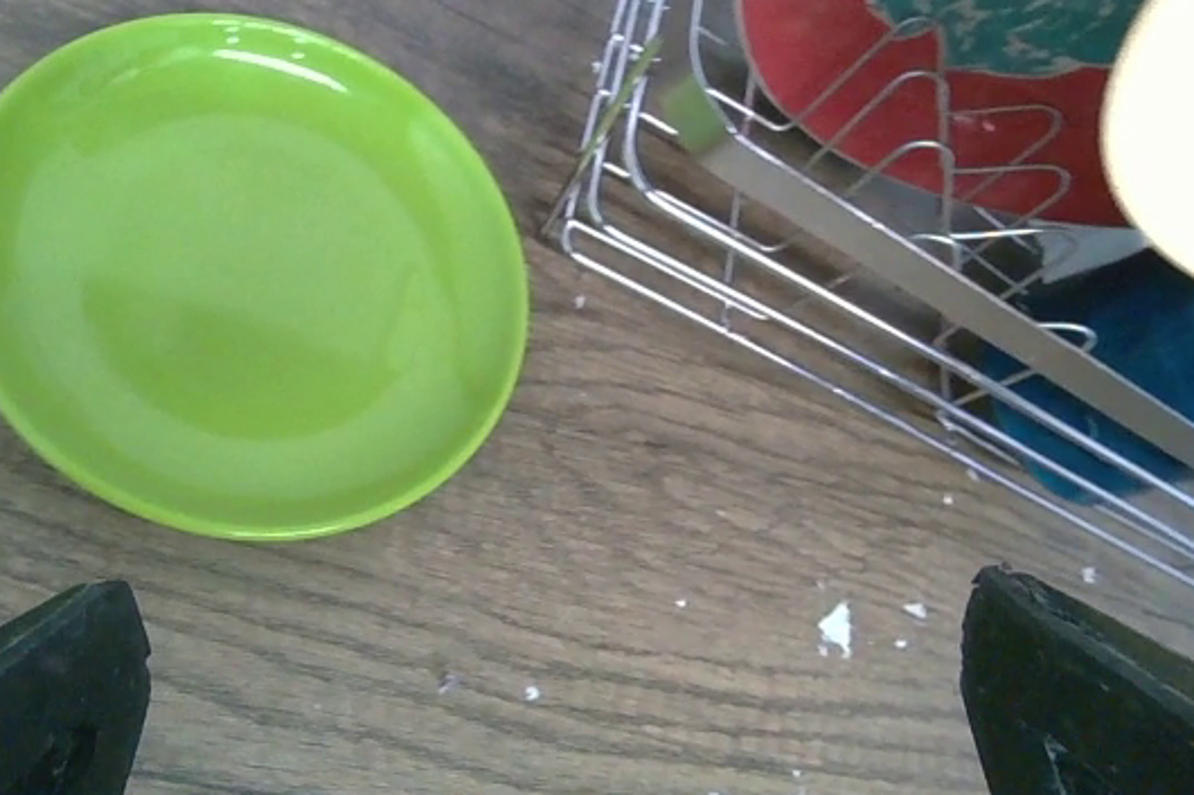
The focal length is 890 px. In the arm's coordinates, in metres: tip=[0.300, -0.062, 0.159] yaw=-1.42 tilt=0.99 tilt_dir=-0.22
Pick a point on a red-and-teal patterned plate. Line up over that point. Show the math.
Red-and-teal patterned plate: at (969, 12)
Where the gripper would land: (254, 694)
Offset right in the picture ~ 0.182 m
Offset up in the picture ~ 0.208 m
Picture right, in the arm's axes = (cos(yaw), sin(yaw)) = (cos(-1.42), sin(-1.42)) = (0.150, -0.989)
Picture up, in the arm's axes = (-sin(yaw), cos(yaw)) = (0.989, 0.150)
Move = offset right * picture right + offset up * picture up = 0.182 * (0.150, -0.989) + 0.208 * (0.989, 0.150) = (0.233, -0.149) m
New position = tip + move = (0.300, -0.062) + (0.233, -0.149) = (0.533, -0.211) m
Distance to move = sqrt(0.233**2 + (-0.149)**2) = 0.277 m
Already lined up (within 0.02 m)? 0.277 >= 0.02, so no
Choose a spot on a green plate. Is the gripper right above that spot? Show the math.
Green plate: at (235, 269)
Where the gripper would land: (254, 694)
Offset right in the picture ~ -0.021 m
Offset up in the picture ~ 0.109 m
Picture right, in the arm's axes = (cos(yaw), sin(yaw)) = (cos(-1.42), sin(-1.42)) = (0.150, -0.989)
Picture up, in the arm's axes = (-sin(yaw), cos(yaw)) = (0.989, 0.150)
Move = offset right * picture right + offset up * picture up = -0.021 * (0.150, -0.989) + 0.109 * (0.989, 0.150) = (0.105, 0.037) m
New position = tip + move = (0.300, -0.062) + (0.105, 0.037) = (0.405, -0.025) m
Distance to move = sqrt(0.105**2 + 0.037**2) = 0.111 m
Lined up (within 0.02 m)? 0.111 >= 0.02, so no
